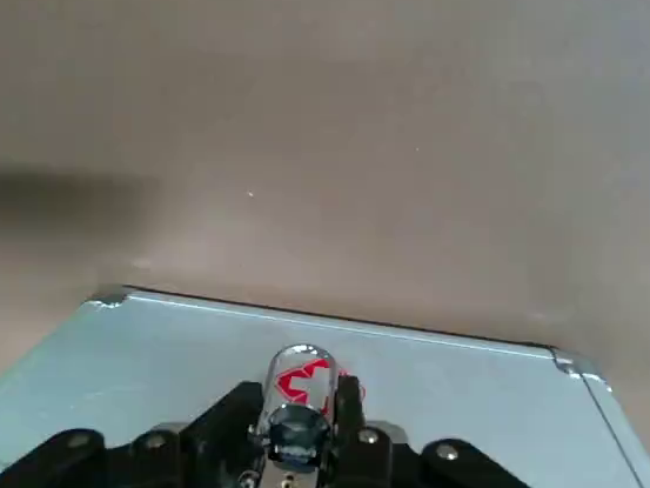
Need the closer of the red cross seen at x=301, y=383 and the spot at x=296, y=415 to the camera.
The closer one is the spot at x=296, y=415.
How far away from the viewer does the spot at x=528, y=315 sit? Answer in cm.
Roughly 21.4 cm.
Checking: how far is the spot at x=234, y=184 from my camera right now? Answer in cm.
20.8 cm, roughly.
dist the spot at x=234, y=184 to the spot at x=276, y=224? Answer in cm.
Best guess: 2.6 cm.
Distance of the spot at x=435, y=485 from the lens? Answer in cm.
The depth is 9.7 cm.
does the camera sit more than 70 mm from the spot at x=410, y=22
Yes.
